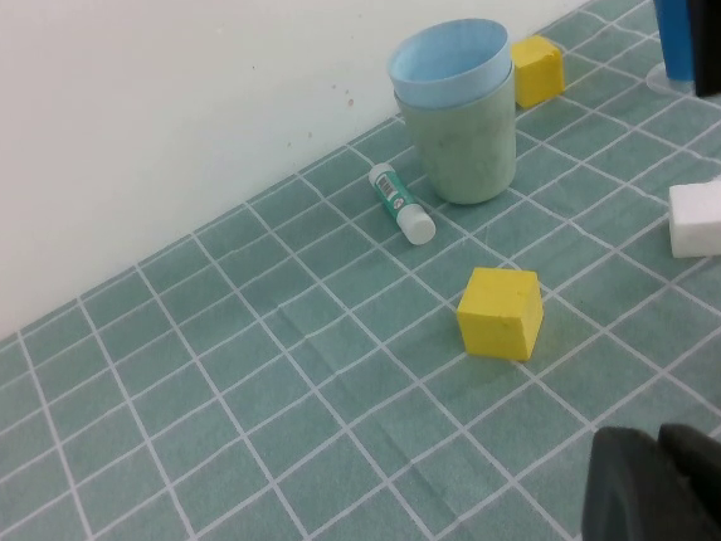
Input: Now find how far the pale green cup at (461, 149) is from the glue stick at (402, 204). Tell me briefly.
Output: roughly 57 millimeters
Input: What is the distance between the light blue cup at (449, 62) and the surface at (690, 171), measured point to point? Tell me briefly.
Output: Approximately 168 millimeters.
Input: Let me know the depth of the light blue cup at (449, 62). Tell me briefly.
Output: Somewhere near 502 millimeters.
